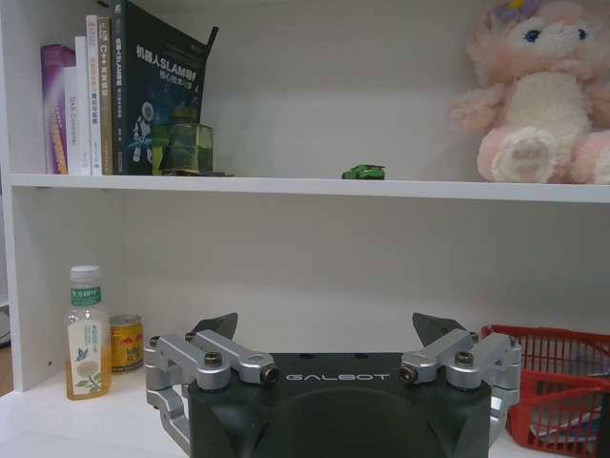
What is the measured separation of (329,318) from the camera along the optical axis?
2.323ft

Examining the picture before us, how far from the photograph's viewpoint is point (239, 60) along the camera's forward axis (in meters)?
0.700

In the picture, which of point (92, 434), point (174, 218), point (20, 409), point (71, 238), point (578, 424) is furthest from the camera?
point (174, 218)

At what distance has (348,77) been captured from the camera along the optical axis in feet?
2.154

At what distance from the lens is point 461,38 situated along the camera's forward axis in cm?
60.7

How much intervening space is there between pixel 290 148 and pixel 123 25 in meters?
0.318

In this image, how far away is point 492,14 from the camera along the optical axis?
534mm

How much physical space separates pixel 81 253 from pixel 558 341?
0.845m

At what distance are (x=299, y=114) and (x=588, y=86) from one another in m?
0.431

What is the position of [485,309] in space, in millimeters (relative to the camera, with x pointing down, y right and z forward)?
(132, 310, 642)

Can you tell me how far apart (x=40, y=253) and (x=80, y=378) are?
213 mm

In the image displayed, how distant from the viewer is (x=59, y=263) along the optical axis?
0.644 m

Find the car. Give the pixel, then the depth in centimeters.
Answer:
(363,171), 50.3 centimeters

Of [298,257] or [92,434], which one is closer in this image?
[92,434]

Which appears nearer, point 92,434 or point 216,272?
point 92,434

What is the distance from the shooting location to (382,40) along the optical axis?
63.6 cm

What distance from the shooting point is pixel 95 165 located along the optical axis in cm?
58.0

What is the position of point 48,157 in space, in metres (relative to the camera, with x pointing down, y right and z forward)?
(-0.123, -0.421, 0.608)
